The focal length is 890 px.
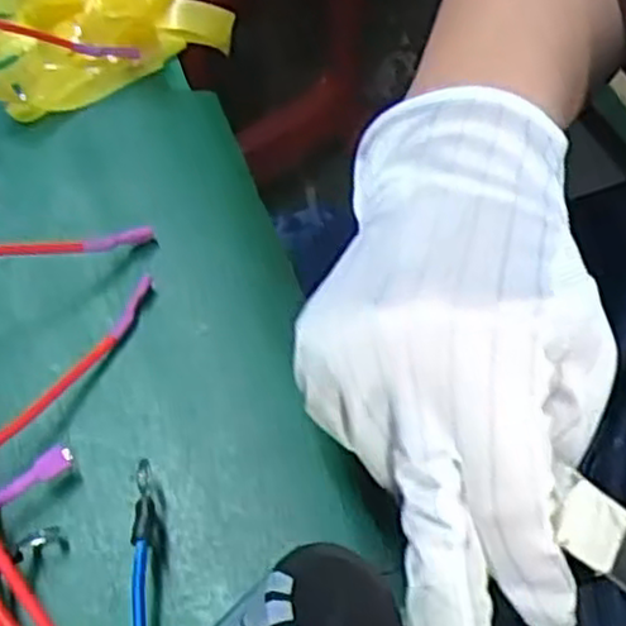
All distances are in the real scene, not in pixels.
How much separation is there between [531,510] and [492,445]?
0.018 m

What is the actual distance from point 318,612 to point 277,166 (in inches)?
41.18

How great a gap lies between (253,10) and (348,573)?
0.999 meters

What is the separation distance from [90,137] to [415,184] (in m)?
0.165

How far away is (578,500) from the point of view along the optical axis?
228 millimetres

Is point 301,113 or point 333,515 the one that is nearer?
point 333,515

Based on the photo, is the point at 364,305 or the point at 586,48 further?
the point at 586,48

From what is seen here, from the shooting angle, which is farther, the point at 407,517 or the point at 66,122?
the point at 66,122

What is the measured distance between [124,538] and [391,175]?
14.5 centimetres

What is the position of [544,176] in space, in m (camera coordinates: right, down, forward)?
(0.070, -0.041, 0.269)

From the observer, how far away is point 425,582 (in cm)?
23.3

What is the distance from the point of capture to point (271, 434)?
1.011 feet

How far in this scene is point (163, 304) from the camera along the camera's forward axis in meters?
0.337

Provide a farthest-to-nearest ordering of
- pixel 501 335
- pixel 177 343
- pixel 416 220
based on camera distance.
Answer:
pixel 177 343 → pixel 416 220 → pixel 501 335

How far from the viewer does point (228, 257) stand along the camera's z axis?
35.0 cm

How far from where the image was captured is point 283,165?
1.211 meters

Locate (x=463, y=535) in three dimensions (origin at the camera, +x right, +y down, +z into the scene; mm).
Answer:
(38, 57, 230)

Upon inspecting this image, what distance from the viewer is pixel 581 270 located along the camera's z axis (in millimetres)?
255

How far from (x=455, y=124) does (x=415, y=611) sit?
0.465 feet

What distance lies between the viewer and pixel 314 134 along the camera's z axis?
119.2 centimetres

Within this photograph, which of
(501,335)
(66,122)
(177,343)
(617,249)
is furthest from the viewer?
(617,249)

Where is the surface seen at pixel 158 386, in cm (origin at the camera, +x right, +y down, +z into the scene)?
(-5.5, 2.6, 31.9)

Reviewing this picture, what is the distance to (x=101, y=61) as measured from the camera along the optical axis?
0.380 meters
